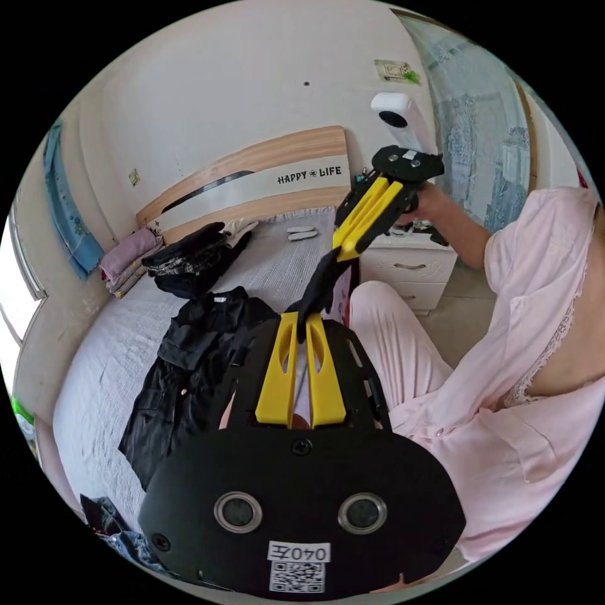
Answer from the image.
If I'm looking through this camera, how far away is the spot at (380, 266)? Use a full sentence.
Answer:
The depth of the spot at (380, 266) is 90.1 centimeters.
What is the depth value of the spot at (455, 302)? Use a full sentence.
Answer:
Looking through the camera, the spot at (455, 302) is about 109.7 centimeters away.
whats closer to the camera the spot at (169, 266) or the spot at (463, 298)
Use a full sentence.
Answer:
Looking at the spot at (169, 266) and the spot at (463, 298), the camera sits closer to the spot at (169, 266).
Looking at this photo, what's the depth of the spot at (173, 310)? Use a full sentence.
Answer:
The z-distance from the camera to the spot at (173, 310) is 77.2 centimeters.
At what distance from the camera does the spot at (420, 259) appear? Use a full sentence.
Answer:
The spot at (420, 259) is at a depth of 80.5 centimeters.
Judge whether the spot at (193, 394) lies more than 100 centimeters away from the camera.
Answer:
No
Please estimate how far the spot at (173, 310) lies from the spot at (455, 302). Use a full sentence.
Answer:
Taking depth into account, the spot at (173, 310) and the spot at (455, 302) are 188.6 centimeters apart.
